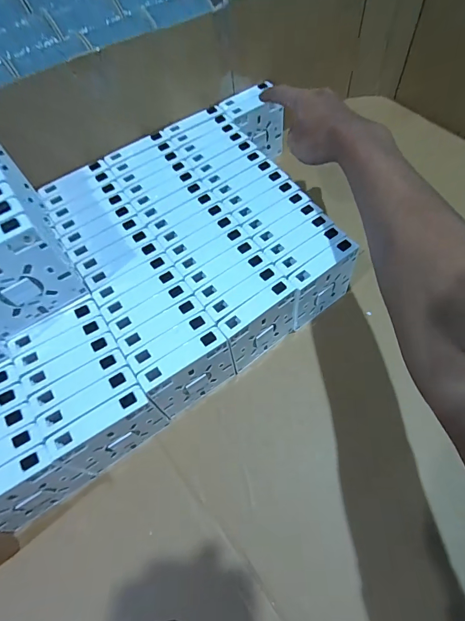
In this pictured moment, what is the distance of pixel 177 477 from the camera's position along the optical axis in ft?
1.11

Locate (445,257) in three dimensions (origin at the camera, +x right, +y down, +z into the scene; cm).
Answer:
(14.0, -3.4, 22.0)

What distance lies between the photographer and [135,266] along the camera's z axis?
0.38 meters

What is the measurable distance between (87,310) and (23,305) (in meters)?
0.05

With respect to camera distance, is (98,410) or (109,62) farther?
(109,62)

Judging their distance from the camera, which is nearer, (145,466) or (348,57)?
(145,466)

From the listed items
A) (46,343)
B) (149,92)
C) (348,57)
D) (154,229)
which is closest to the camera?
(46,343)

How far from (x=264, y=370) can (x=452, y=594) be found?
26.4 cm

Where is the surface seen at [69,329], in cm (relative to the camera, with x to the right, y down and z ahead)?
(-15.2, 2.1, 33.8)

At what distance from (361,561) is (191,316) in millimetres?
272

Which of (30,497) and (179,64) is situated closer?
(30,497)

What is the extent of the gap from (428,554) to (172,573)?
0.23 meters

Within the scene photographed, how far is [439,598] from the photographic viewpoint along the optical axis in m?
0.25

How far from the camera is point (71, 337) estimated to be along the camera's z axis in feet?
1.10

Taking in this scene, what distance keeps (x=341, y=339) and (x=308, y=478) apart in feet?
0.53

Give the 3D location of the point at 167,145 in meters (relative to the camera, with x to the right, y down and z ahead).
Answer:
(-0.078, -0.203, 0.471)

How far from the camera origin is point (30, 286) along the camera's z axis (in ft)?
1.05

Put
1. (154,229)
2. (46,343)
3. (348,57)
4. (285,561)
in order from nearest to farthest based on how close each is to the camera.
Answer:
(285,561)
(46,343)
(154,229)
(348,57)

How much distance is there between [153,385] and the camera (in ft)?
1.00

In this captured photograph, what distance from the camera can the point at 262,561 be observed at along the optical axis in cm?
29.0

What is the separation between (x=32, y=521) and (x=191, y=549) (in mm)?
156

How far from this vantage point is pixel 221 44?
0.47 meters

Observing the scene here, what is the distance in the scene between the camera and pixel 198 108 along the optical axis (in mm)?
505
